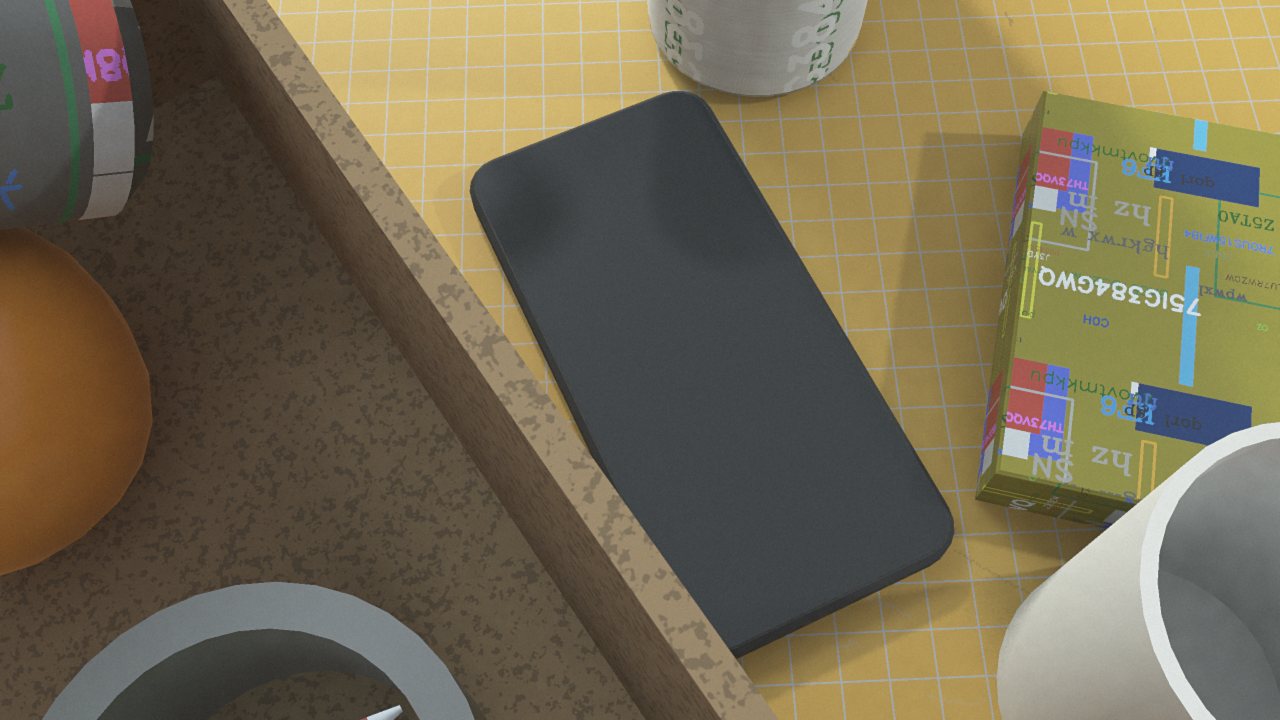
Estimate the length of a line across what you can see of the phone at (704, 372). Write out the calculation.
True size ≈ 15.5 cm
Edge pixels: (562, 132), (844, 606)
Apparent size = √((844 - 562)² + (606 - 132)²) = 552 px
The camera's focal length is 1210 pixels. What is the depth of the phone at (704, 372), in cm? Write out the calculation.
Distance from the camera = focal length · true size / apparent size = 1210 · 15.5 / 552 = 34.0 cm
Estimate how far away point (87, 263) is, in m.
0.340
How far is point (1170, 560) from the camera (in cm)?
29.3
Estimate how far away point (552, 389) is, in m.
0.326
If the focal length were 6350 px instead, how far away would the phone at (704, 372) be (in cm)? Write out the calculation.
Distance from the camera = focal length · true size / apparent size = 6350 · 15.5 / 552 = 178.3 cm
